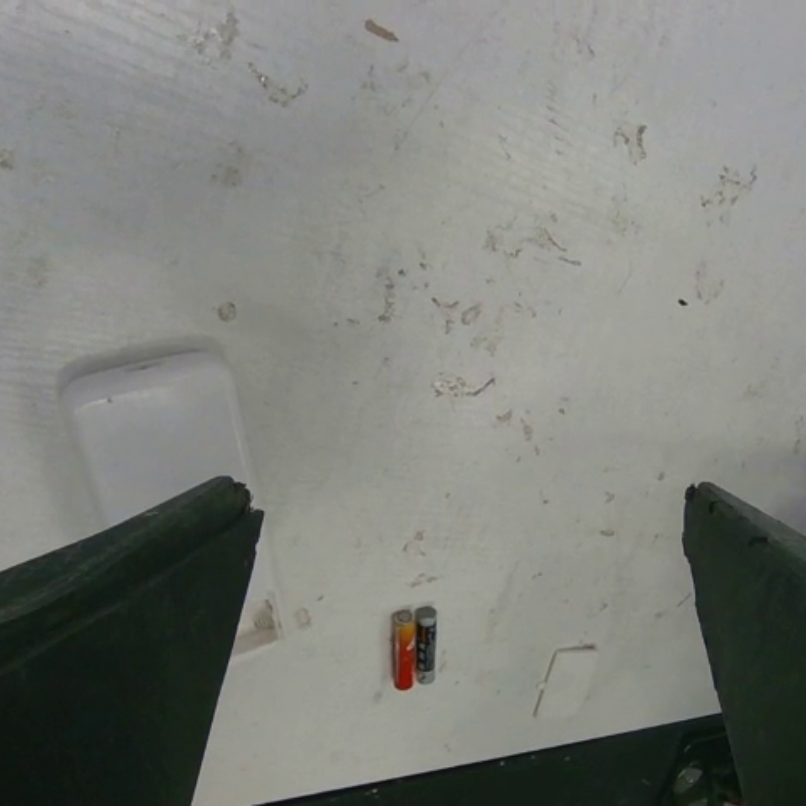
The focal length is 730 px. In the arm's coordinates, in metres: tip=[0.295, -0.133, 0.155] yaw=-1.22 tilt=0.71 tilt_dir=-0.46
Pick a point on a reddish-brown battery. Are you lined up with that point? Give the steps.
Reddish-brown battery: at (402, 622)
Where the gripper would land if it went straight down: (263, 317)
Gap right in the image ≈ 0.046 m
Gap up in the image ≈ -0.159 m
Image right, in the arm's axes = (cos(yaw), sin(yaw)) = (cos(-1.22), sin(-1.22)) = (0.344, -0.939)
Image up, in the arm's axes = (-sin(yaw), cos(yaw)) = (0.939, 0.344)
Move = gap right × image right + gap up × image up = 0.046 × (0.344, -0.939) + (-0.159) × (0.939, 0.344) = (-0.133, -0.098) m
Target = tip + move = (0.295, -0.133) + (-0.133, -0.098) = (0.162, -0.231) m
Distance to move = √((-0.133)² + (-0.098)²) = 0.165 m
Lined up (within 0.02 m)? 0.165 ≥ 0.02, so no
